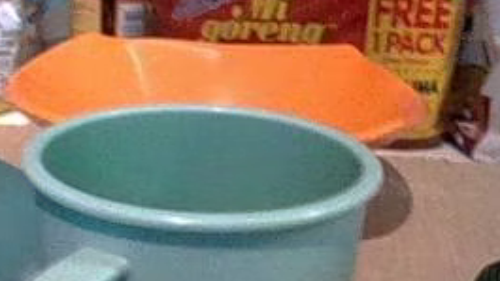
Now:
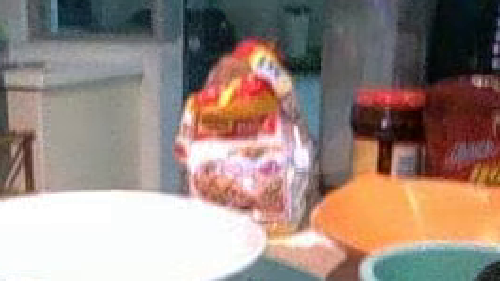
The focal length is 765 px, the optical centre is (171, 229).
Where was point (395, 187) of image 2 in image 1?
[117, 48]
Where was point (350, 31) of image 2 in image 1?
out of view
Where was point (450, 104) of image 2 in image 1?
out of view
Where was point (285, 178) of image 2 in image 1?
out of view
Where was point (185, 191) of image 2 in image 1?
out of view
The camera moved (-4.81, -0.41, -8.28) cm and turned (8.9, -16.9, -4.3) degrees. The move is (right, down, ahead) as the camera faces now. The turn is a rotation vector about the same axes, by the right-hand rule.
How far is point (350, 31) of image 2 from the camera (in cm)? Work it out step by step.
In image 1: out of view, so can't triangulate
Depth by eye ≈ 63.4 cm
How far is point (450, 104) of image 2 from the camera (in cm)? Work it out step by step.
In image 1: out of view, so can't triangulate
Depth by eye ≈ 51.3 cm
